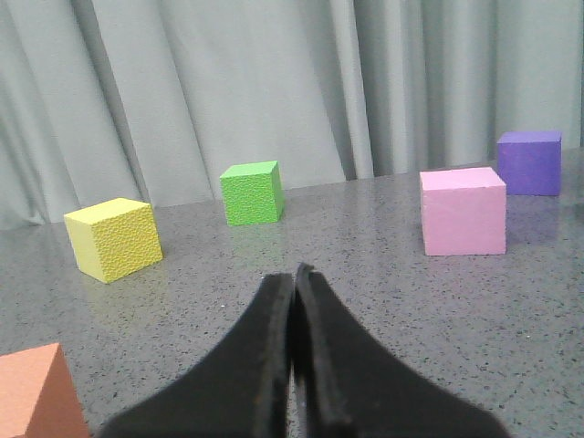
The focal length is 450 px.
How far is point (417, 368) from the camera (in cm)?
25.2
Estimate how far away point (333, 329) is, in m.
0.085
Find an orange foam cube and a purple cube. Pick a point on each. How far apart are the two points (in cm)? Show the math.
Orange foam cube: pixel (39, 403), depth ≈ 17.5 cm
Purple cube: pixel (527, 154), depth ≈ 48.4 cm
Gap across the image ≈ 37.3 cm
Depth gap = 48.4 - 17.5 = 30.9 cm
Straight-line distance = √(gap across the image² + depth gap²) = √(37.3² + 30.9²) = 48.4 cm
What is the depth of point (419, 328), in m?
0.287
